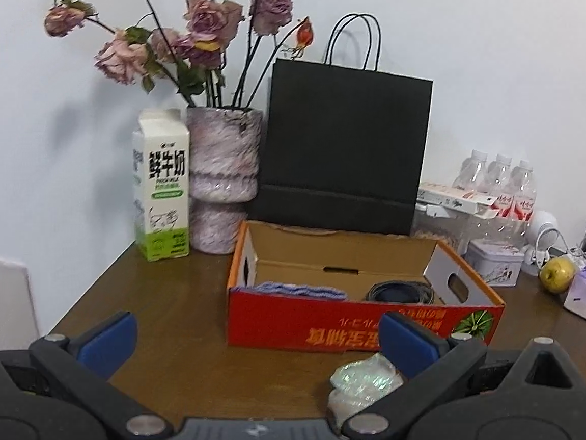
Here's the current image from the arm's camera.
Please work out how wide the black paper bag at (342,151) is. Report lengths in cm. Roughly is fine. 26
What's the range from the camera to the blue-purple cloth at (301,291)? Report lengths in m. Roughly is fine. 0.39
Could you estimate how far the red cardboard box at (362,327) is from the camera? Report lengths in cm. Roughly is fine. 39
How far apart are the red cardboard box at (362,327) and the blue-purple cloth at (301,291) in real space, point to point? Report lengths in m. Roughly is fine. 0.08
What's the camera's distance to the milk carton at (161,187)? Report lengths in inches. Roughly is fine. 22
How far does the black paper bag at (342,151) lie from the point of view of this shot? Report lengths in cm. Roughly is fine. 58
